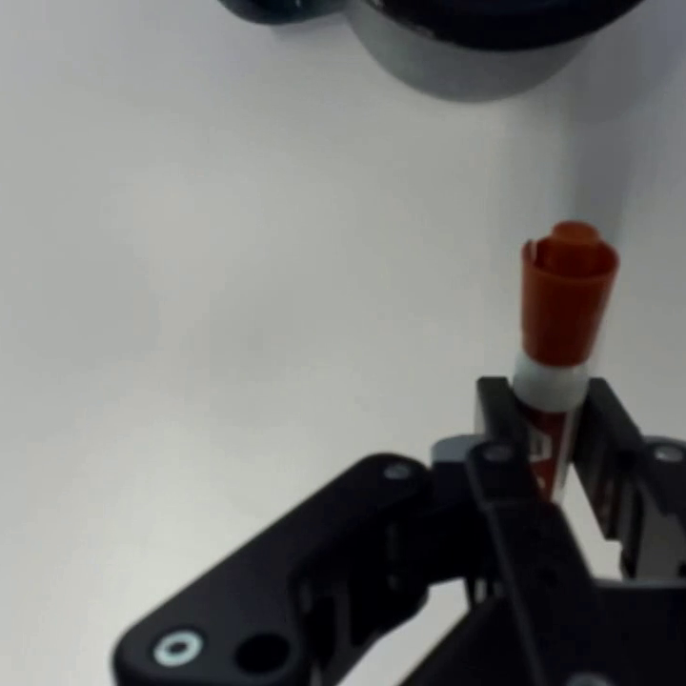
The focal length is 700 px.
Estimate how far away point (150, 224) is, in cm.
25.5
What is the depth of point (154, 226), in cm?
25.6
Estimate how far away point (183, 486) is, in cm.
27.2
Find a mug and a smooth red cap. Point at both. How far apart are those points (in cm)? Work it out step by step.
Mug: pixel (452, 31), depth ≈ 16.1 cm
Smooth red cap: pixel (571, 263), depth ≈ 14.2 cm
Difference across the image ≈ 6.0 cm
Depth difference = 16.1 - 14.2 = 1.9 cm
Total distance = sqrt(difference across the image^2 + depth difference^2) = sqrt(6.0^2 + 1.9^2) = 6.3 cm
